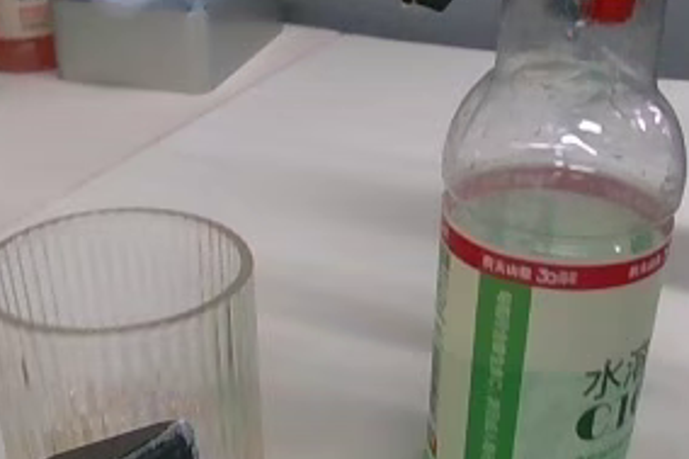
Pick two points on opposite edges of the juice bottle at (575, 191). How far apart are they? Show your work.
True size ≈ 5.8 cm
Edges: (445, 183), (680, 198)
Apparent size = √((680 − 445)² + (198 − 183)²) = 235 px
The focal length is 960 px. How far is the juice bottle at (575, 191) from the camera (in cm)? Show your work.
Depth = focal length × true size ÷ apparent size = 960 × 5.8 ÷ 235 = 23.7 cm
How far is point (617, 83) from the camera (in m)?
0.225
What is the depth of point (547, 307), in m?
0.239
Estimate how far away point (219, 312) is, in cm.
22.3
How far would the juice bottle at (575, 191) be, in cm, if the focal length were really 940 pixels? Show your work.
Depth = focal length × true size ÷ apparent size = 940 × 5.8 ÷ 235 = 23.2 cm
